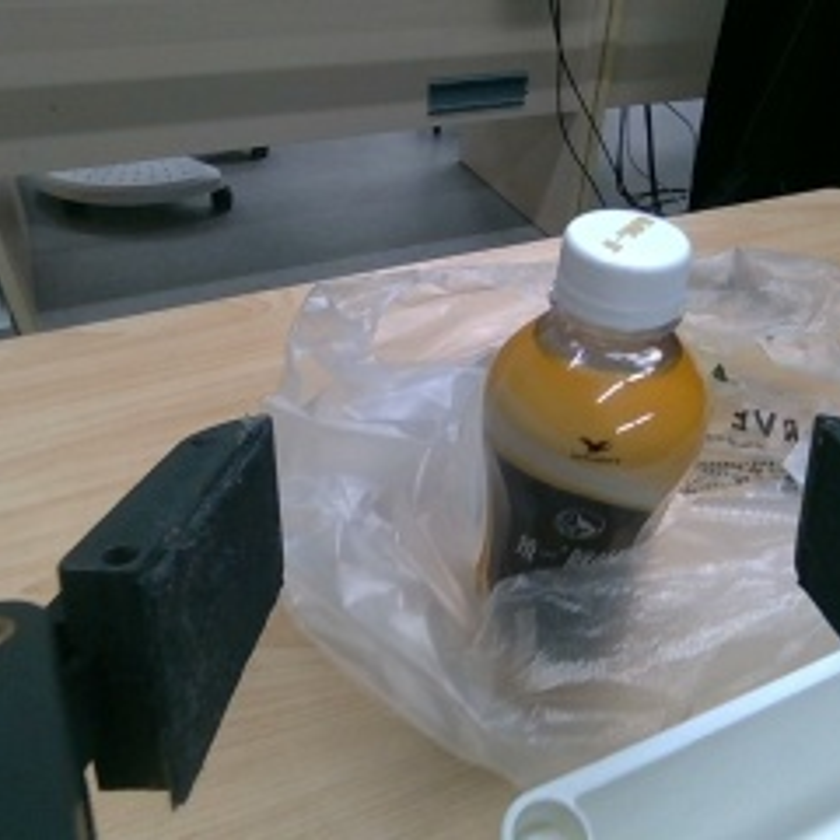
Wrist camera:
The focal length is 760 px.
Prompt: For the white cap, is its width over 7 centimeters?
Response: nope

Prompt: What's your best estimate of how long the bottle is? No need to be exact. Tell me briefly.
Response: I make the bottle about 9 centimeters.

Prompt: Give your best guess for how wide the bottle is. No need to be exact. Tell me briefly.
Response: It measures about 6 centimeters.

